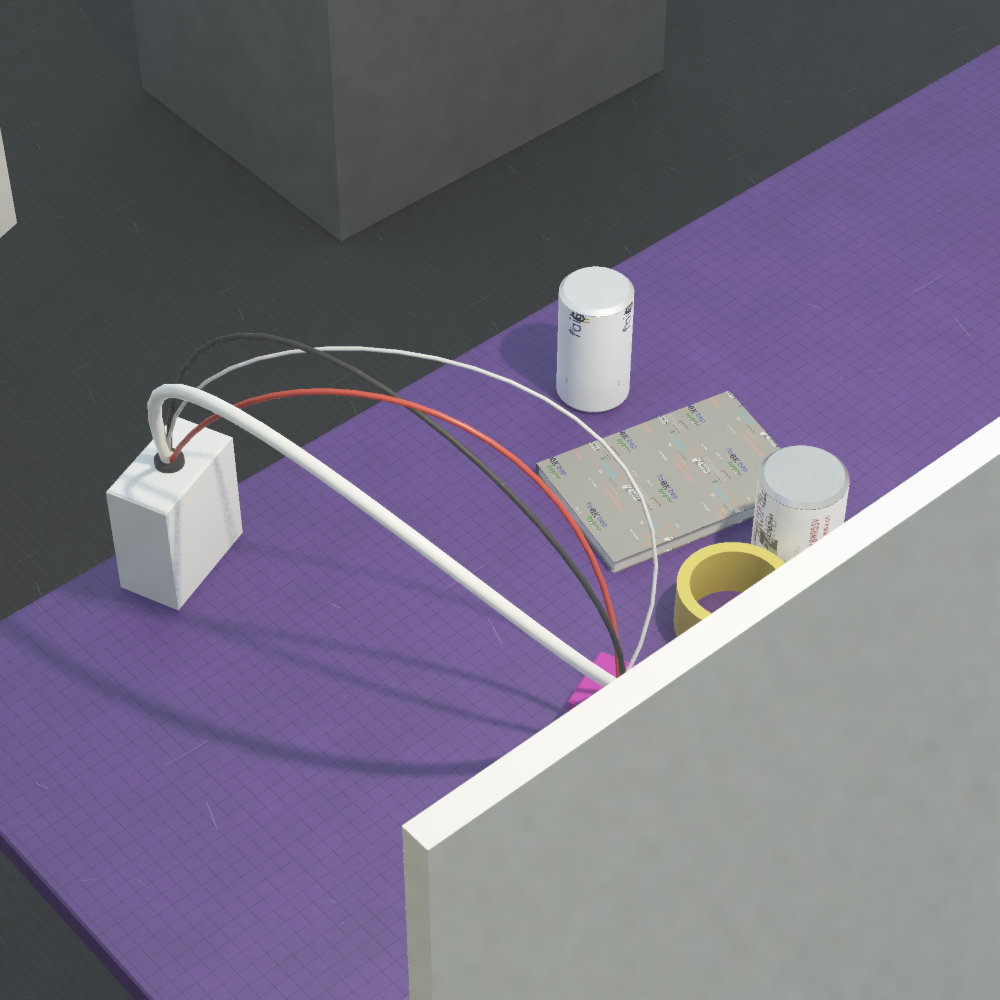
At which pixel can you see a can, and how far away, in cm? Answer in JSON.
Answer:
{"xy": [594, 339], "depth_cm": 214.5}

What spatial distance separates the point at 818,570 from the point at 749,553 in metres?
0.68

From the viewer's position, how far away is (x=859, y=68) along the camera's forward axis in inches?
143.70

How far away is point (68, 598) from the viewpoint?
2.05 meters

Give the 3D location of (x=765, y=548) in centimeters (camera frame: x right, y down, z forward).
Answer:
(21.9, 4.0, 203.0)

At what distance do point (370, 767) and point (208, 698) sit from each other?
0.15m

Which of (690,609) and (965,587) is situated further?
(690,609)

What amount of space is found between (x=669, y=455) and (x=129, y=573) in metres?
0.48

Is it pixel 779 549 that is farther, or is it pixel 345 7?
pixel 345 7

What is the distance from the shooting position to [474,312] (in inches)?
128.39

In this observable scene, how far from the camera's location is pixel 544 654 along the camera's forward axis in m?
2.01

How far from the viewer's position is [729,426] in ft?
7.15

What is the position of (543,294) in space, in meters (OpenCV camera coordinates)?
(0.058, -0.275, 3.287)

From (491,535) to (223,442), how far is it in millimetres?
249

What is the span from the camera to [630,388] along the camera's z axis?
2235mm

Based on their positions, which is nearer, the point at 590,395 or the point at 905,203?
the point at 590,395

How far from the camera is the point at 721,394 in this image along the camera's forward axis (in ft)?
7.25

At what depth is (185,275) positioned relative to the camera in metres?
3.31
